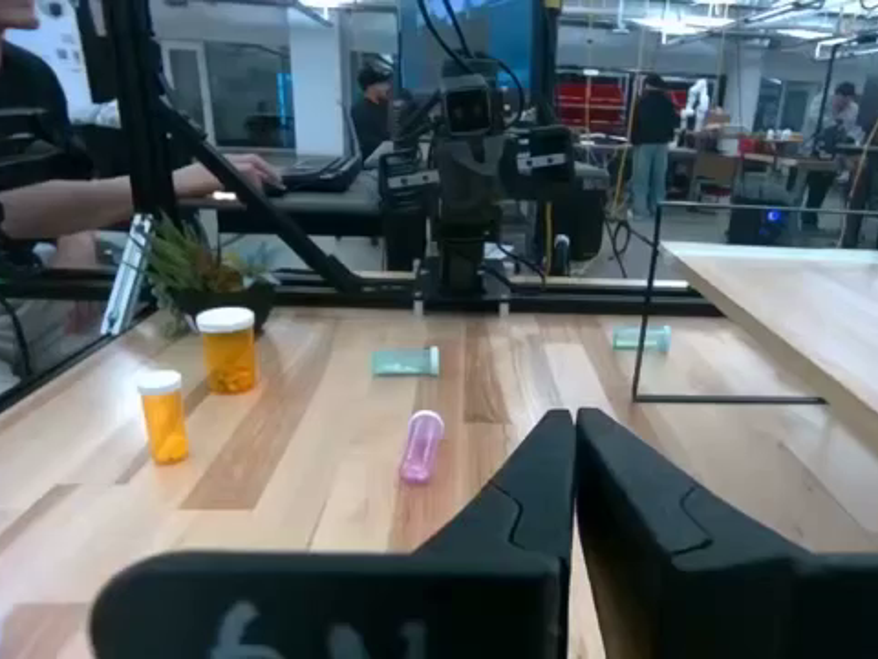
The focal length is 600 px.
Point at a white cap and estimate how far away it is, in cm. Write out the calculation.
Location: (231, 319)
Endpoints: (196, 320), (253, 320)
Span in pixels = 253 - 196 = 57 px
Physical span ≈ 4.5 cm
Distance = focal length * physical span / span in pixels = 600 * 4.5 / 57 = 47.4 cm
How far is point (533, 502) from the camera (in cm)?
6.9
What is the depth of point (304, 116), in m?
3.847
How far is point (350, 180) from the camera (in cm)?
125.3
